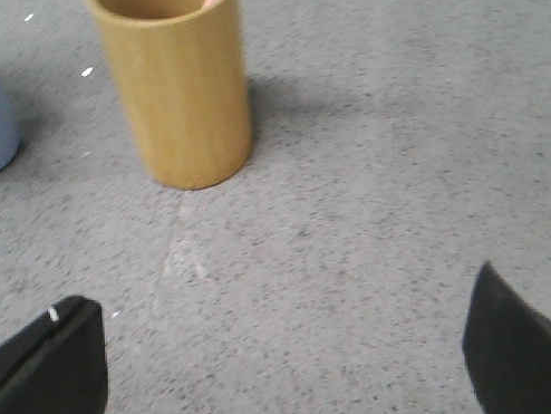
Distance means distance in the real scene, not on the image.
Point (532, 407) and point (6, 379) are 8.1 centimetres apart.
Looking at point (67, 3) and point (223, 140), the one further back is point (67, 3).
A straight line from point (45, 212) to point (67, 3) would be 25.3 centimetres long.
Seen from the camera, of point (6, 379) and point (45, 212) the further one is point (45, 212).
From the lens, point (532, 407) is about 9.1 centimetres away.
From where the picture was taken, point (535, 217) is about 34.2 centimetres away.
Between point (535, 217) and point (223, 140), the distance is 19.9 centimetres.
